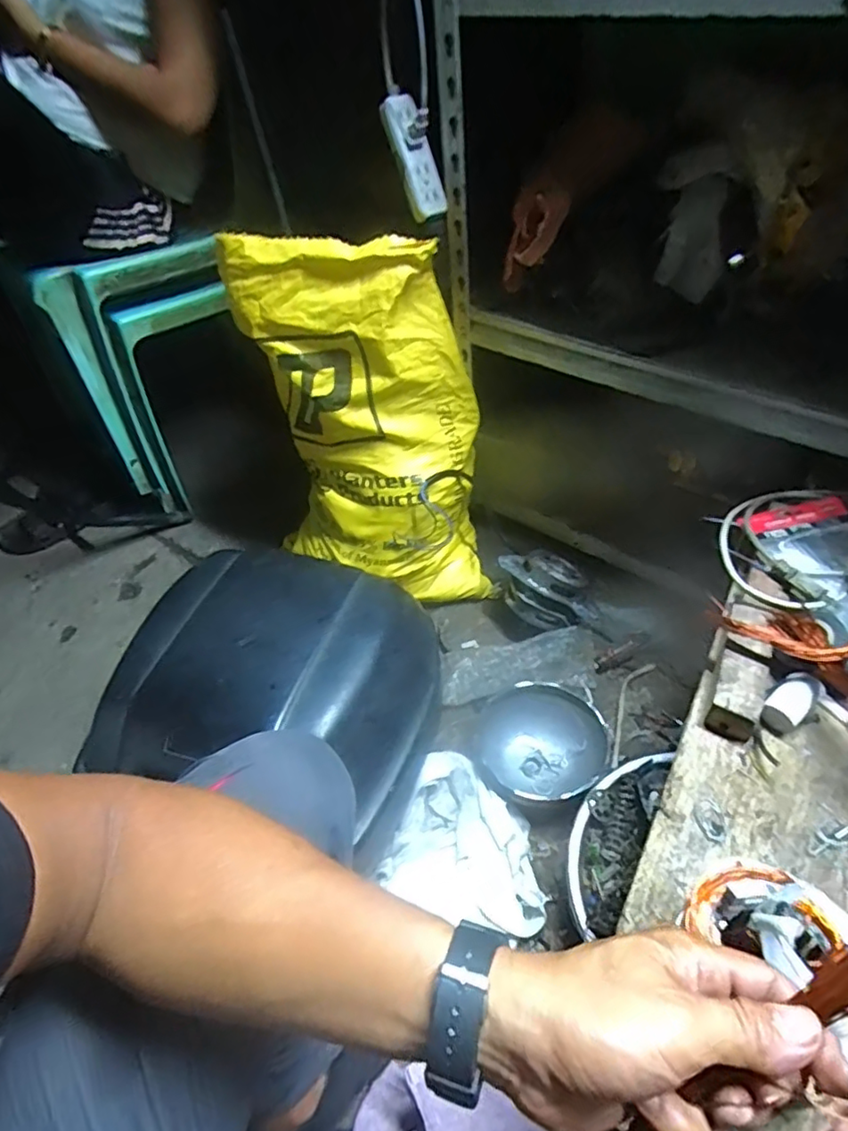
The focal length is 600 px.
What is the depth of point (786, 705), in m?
0.525
